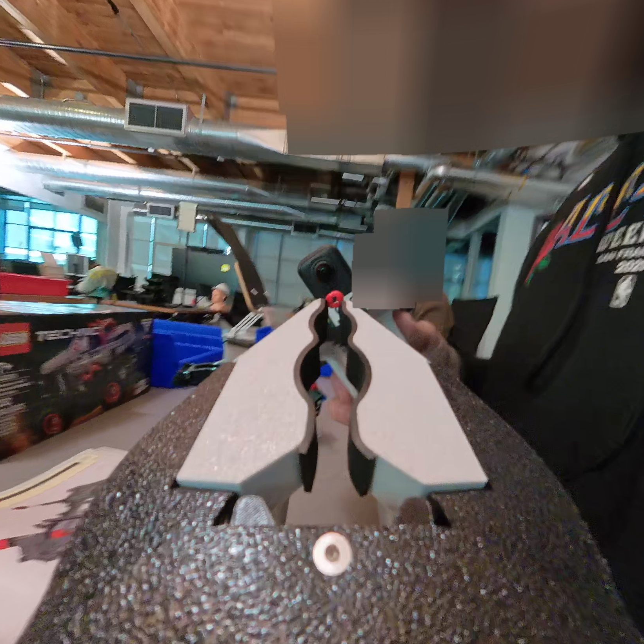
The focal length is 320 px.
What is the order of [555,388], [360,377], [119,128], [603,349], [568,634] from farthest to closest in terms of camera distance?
[119,128] > [555,388] > [603,349] > [360,377] > [568,634]

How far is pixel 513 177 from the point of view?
3.48 meters

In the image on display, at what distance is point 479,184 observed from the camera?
3.63m

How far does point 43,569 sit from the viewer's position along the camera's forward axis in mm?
179

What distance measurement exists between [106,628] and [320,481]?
312mm

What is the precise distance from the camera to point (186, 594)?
0.04 meters

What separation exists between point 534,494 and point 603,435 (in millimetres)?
132

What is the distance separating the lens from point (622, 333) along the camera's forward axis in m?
0.15

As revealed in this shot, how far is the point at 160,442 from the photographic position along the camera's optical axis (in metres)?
0.07

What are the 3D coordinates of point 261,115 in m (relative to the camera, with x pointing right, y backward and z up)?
(-0.763, -4.219, 2.624)

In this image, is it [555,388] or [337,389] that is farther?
[337,389]

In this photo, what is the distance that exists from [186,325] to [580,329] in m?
0.77

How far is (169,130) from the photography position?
11.927 feet

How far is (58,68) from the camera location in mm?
4257

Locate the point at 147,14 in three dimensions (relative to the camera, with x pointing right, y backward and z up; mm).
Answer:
(-1413, -2772, 2497)

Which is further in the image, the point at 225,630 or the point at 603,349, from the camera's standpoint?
the point at 603,349

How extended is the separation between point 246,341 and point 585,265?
1072 millimetres

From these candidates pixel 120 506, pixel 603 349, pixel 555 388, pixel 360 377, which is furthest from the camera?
pixel 555 388

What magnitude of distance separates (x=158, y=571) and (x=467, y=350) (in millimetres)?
1368

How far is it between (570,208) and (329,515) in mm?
319

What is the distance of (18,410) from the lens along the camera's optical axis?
0.32 meters

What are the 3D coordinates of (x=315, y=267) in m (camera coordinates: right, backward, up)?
(-0.005, -0.301, 0.050)

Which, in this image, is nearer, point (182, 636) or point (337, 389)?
point (182, 636)
